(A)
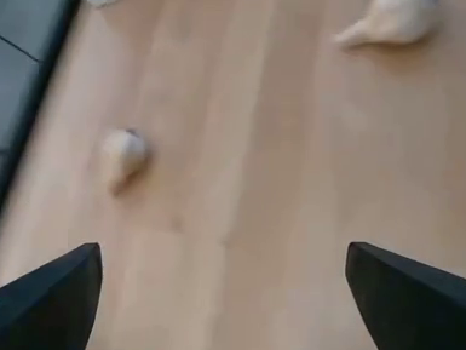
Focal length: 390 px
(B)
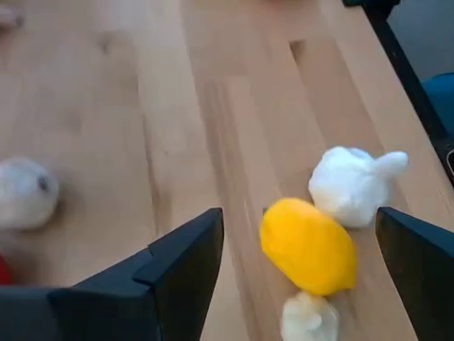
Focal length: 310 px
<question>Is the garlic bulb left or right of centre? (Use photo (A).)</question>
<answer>Left.</answer>
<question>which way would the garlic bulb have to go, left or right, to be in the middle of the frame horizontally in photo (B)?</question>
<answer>Left.</answer>
